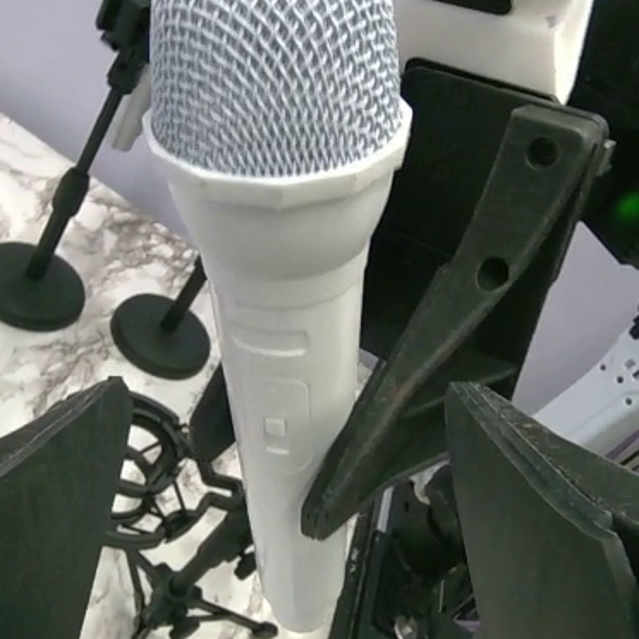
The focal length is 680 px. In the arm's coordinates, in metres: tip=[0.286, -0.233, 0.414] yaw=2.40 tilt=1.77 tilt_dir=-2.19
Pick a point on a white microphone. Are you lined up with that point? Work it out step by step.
White microphone: at (279, 119)
Spot straight below the gripper: below the image
Gap right in the image ≈ -0.034 m
Gap up in the image ≈ -0.004 m
Image right, in the arm's axes = (cos(yaw), sin(yaw)) = (cos(2.40), sin(2.40)) = (-0.737, 0.675)
Image up, in the arm's axes = (-sin(yaw), cos(yaw)) = (-0.675, -0.737)
Move = gap right * image right + gap up * image up = -0.034 * (-0.737, 0.675) + (-0.004) * (-0.675, -0.737) = (0.028, -0.020) m
New position = tip + move = (0.286, -0.233) + (0.028, -0.020) = (0.314, -0.253) m
Length of the move = sqrt(0.028^2 + (-0.020)^2) = 0.034 m
Lined up (within 0.02 m)? 0.034 >= 0.02, so no
